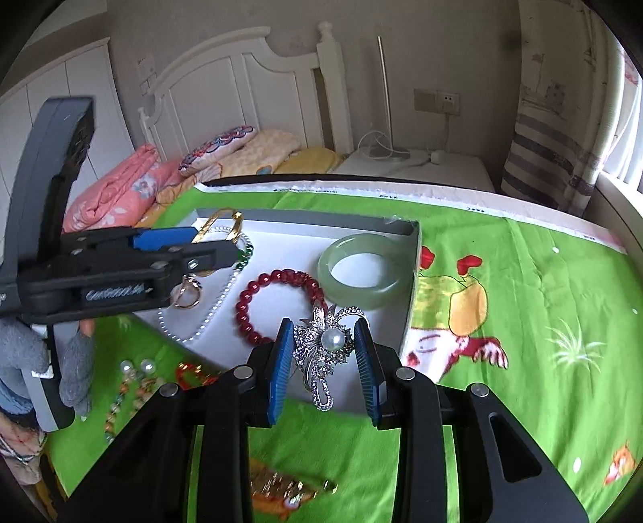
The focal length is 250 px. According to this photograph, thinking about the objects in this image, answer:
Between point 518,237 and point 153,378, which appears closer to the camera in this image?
point 153,378

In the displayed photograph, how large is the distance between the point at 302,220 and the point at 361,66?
0.857 m

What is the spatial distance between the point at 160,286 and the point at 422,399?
0.356 feet

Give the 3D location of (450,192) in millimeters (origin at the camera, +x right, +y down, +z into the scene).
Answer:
(176, -102, 302)

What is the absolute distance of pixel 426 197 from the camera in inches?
11.75

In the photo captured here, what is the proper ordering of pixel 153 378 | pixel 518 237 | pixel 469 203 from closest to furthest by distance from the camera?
pixel 153 378 < pixel 518 237 < pixel 469 203

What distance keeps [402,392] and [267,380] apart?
0.044m

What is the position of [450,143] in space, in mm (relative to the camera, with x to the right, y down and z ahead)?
(489, -476, 782)

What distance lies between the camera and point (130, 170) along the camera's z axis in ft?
2.705

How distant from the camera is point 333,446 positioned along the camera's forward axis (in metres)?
0.118

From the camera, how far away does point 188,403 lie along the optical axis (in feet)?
0.201

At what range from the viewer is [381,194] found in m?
0.318

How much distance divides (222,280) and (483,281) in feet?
0.814

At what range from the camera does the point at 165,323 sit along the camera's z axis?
0.667ft

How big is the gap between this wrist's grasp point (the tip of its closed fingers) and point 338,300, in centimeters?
6.1

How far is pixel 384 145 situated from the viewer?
2.849 ft

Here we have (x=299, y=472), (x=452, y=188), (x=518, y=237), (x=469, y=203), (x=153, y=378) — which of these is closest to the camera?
(x=299, y=472)

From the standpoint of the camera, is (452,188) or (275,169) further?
(275,169)

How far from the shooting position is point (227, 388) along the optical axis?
0.065 m

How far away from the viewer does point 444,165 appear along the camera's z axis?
28.05 inches

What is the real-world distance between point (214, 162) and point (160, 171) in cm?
43.0

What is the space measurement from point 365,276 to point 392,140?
0.869 m

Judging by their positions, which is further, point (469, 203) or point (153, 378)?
point (469, 203)

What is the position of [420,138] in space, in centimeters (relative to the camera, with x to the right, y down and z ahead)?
(37.9, -49.9, 82.5)

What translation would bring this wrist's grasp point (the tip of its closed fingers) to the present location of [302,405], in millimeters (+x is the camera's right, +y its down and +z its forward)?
(-15, 52, 11)

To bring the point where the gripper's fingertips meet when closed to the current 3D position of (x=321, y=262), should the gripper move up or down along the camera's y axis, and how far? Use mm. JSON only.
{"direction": "up", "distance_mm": 40}

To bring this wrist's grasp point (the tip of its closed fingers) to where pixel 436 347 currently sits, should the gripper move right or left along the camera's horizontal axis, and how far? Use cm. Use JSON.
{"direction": "right", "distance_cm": 7.8}
